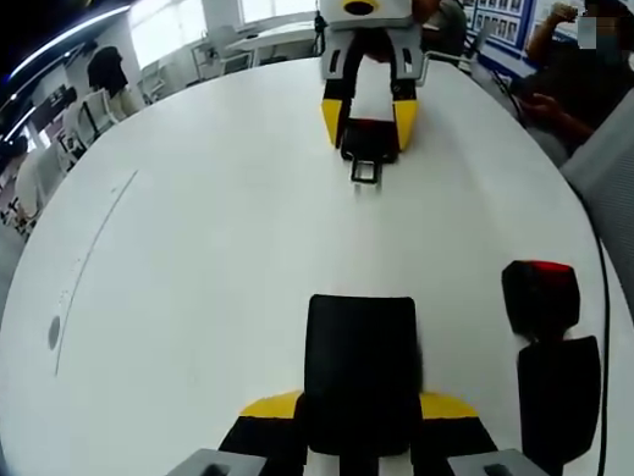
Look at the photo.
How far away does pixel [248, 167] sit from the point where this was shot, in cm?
approx. 24.7 cm
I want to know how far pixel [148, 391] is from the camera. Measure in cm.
approx. 12.6 cm
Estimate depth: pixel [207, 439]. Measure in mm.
approx. 106 mm
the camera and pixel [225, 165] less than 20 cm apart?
no
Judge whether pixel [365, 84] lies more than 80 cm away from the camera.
no
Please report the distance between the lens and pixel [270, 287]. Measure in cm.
approx. 16.1 cm
